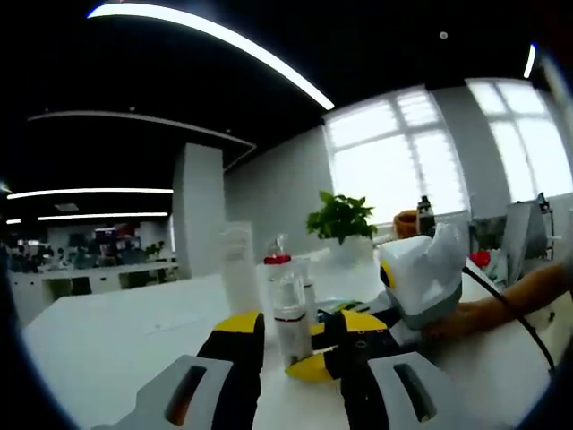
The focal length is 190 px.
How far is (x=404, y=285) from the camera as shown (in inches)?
5.06

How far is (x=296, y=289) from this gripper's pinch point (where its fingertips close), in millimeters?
53

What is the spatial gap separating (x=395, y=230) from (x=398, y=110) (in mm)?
1943

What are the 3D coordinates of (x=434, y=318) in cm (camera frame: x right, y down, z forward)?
(11.8, 7.8, 11.5)

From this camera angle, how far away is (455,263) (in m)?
0.11

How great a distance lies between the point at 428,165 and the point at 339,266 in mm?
1890

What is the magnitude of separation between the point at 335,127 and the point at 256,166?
1.59m

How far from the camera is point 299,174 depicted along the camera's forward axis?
2.75 meters

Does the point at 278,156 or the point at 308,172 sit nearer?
the point at 308,172

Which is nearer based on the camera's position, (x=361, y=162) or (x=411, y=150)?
(x=411, y=150)

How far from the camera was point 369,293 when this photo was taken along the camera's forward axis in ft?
1.34

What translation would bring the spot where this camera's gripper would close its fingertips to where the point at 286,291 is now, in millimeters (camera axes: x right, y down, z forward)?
(-7, 11, 49)

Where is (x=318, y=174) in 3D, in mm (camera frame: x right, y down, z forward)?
(310, -725, 2572)

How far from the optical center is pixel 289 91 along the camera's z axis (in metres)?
2.15

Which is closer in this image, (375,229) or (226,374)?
(226,374)

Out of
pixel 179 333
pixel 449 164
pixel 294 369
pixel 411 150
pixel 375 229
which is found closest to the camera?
pixel 294 369

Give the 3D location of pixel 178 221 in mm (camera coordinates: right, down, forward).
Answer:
(-1796, -70, 2508)

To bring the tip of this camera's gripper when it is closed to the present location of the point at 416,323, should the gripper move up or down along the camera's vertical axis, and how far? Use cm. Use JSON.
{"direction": "down", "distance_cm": 3.0}

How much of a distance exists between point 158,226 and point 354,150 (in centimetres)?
485.4

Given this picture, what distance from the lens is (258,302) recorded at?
251 mm

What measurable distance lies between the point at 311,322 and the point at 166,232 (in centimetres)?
524.3

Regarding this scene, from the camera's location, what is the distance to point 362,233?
35.34 inches

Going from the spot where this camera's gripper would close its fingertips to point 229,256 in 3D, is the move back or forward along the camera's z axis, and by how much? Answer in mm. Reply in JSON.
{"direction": "forward", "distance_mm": 112}

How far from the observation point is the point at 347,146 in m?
2.36

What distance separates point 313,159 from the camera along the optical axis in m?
2.61

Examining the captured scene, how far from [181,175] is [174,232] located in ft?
3.06

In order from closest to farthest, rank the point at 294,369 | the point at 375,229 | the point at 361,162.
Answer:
the point at 294,369, the point at 375,229, the point at 361,162
